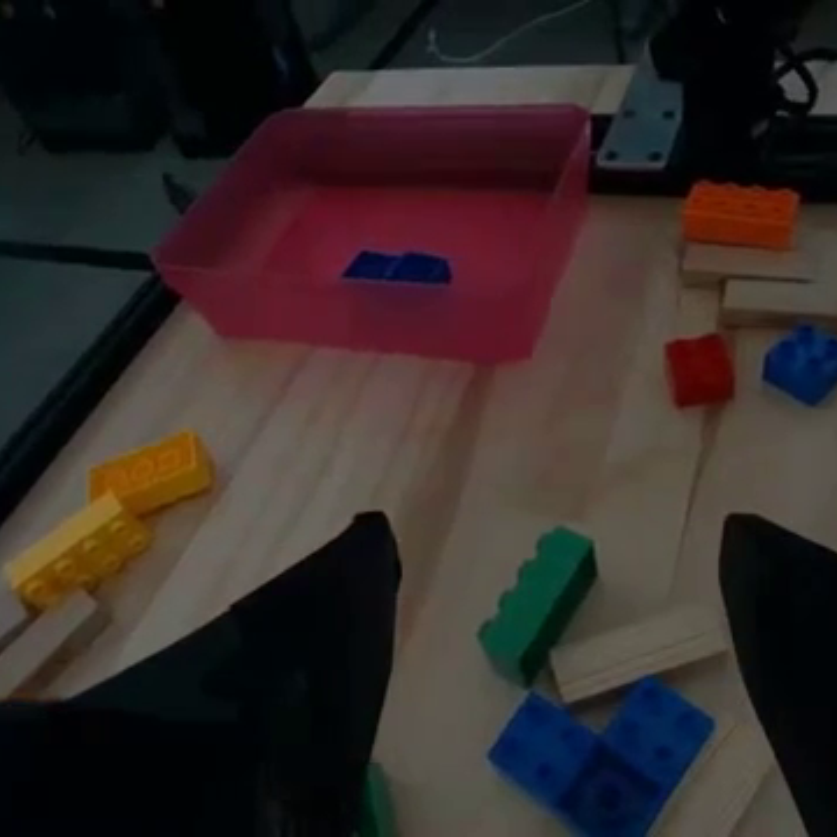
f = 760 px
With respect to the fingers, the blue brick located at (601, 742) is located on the right.
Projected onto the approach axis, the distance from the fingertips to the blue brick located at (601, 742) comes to 13.3 cm.
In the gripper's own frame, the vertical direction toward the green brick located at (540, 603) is down.
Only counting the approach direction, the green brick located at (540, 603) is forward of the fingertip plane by 17.7 cm.
